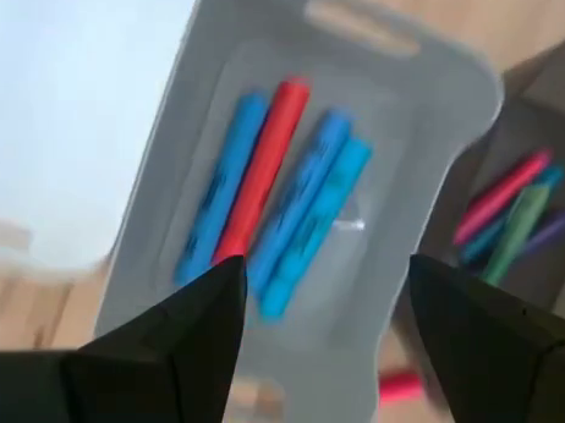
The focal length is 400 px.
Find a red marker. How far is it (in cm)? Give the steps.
Pixel: (505, 190)
Edge pixels: (455, 236), (548, 149)
Size in the image = sqrt((548 - 455)^2 + (236 - 149)^2) = 127 px
Actual size: about 8.6 cm
Distance from the camera = focal length * actual size / size in the image = 400 * 8.6 / 127 = 27.1 cm
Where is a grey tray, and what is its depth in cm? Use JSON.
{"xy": [421, 98], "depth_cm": 24.1}
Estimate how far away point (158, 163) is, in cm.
17.5
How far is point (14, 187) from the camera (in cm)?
22.9
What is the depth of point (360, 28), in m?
0.217
